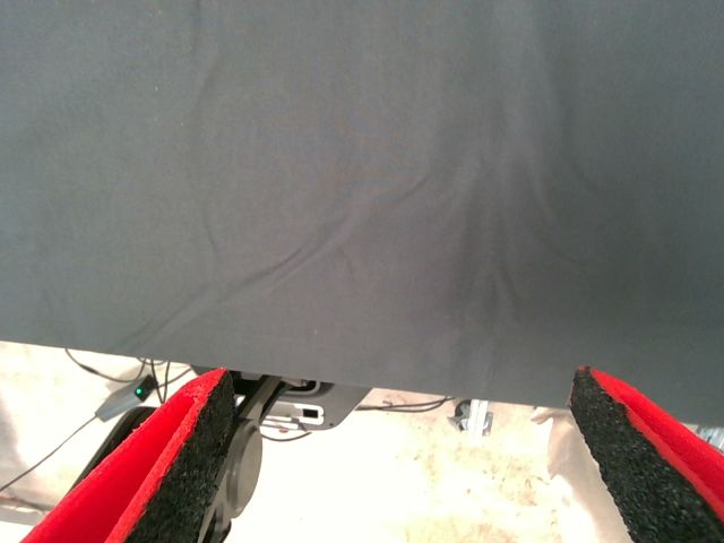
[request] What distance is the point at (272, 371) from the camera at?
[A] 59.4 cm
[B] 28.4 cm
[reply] B
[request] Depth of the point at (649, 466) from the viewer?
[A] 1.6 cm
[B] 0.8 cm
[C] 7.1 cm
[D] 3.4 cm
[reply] C
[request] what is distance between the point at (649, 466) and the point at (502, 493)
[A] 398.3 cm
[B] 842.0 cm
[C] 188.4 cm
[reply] C
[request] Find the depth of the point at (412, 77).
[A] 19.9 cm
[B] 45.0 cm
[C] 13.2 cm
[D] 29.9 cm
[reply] A
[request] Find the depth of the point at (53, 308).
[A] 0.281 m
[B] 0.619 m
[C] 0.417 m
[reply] A
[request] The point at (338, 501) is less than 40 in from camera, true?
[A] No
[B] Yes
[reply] A
